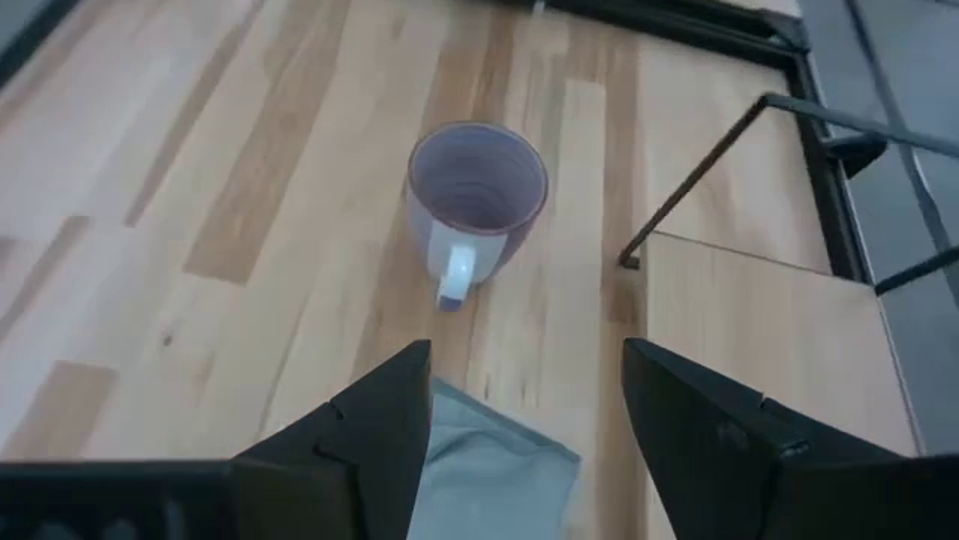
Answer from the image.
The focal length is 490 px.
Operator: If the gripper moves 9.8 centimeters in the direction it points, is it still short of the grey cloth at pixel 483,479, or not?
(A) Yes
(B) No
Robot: (A) Yes
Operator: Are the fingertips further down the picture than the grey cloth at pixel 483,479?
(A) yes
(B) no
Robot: (B) no
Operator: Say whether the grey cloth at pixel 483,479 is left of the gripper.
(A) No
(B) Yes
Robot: (B) Yes
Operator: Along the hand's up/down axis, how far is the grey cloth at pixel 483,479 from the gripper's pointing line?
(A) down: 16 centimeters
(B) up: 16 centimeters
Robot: (A) down: 16 centimeters
